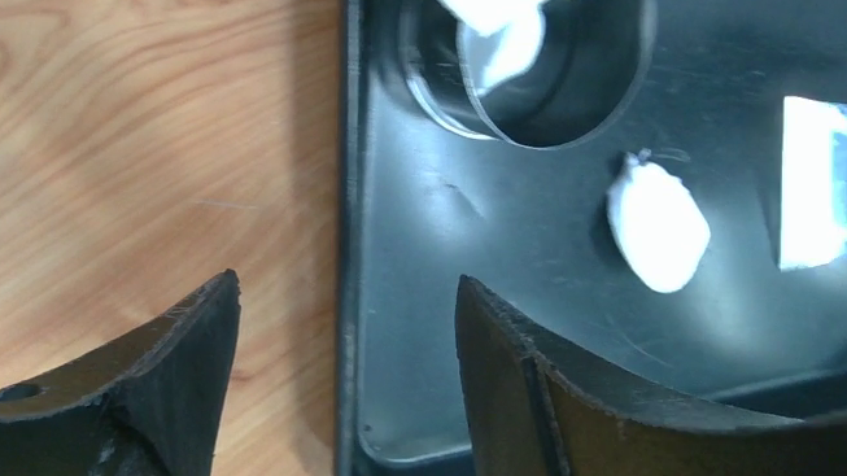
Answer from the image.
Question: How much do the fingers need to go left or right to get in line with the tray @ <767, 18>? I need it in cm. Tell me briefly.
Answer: 17.4cm right.

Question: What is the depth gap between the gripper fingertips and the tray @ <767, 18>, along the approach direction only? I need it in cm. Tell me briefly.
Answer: I'd say 13.1cm.

